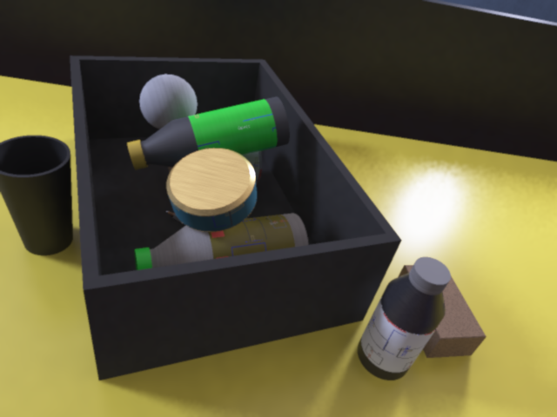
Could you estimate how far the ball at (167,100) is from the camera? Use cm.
50.5 centimeters.
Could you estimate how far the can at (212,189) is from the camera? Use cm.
41.7 centimeters.
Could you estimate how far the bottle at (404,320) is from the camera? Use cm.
36.8 centimeters.
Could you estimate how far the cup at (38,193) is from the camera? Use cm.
40.6 centimeters.
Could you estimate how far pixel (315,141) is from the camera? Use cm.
50.6 centimeters.
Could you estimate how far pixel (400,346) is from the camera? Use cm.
38.6 centimeters.
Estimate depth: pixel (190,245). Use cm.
41.9 centimeters.
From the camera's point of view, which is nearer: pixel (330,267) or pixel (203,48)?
Pixel (330,267).
